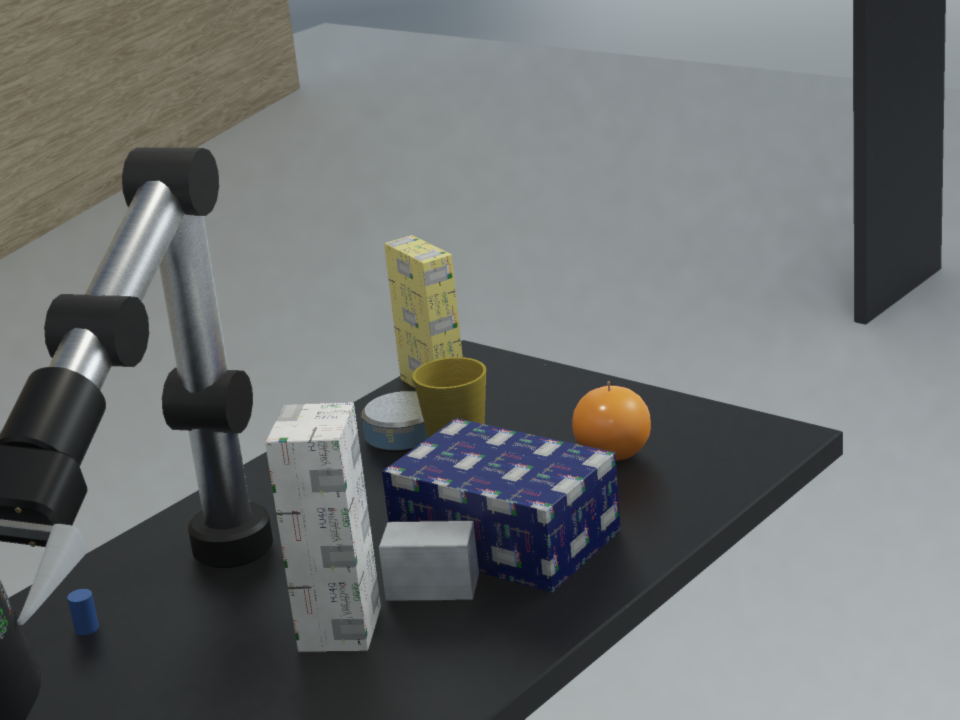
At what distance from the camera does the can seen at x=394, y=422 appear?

Roughly 184 cm

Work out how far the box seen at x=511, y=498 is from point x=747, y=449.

Roughly 34 cm

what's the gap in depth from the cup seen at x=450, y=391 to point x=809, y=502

Roughly 178 cm

